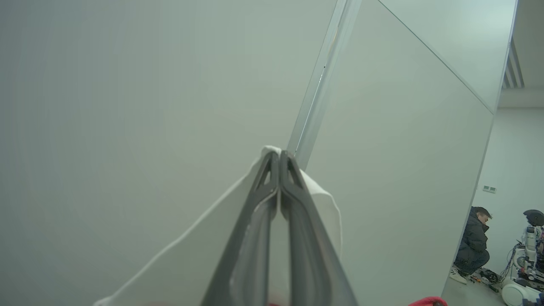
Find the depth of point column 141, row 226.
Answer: Around 38.5 centimeters.
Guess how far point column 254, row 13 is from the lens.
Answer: That's 44.8 centimeters.
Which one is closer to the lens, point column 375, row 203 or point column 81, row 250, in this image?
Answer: The nearer one is point column 81, row 250.
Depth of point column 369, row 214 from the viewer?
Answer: Around 67.1 centimeters.
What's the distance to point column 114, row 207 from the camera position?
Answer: Roughly 36.4 centimeters from the viewpoint.
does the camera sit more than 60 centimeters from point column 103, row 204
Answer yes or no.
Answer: No.
